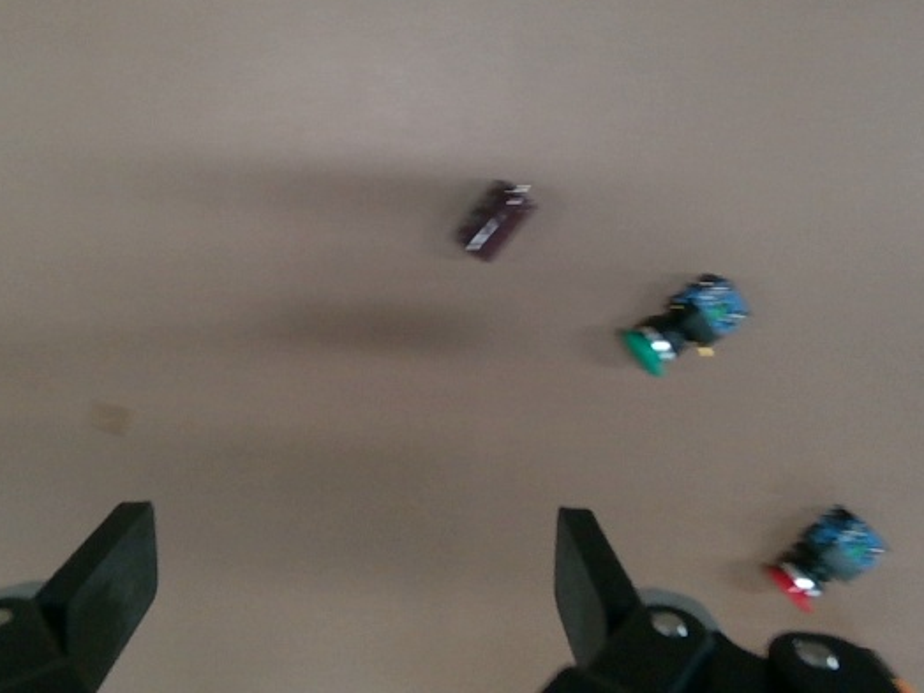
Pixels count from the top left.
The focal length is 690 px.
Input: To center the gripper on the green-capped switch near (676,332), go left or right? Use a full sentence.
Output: In this image, the green-capped switch near (676,332) sits on the gripper's right.
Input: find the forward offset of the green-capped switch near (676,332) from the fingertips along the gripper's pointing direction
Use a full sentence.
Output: For the fingertips to be even with the green-capped switch near (676,332), the arm must advance 301mm.
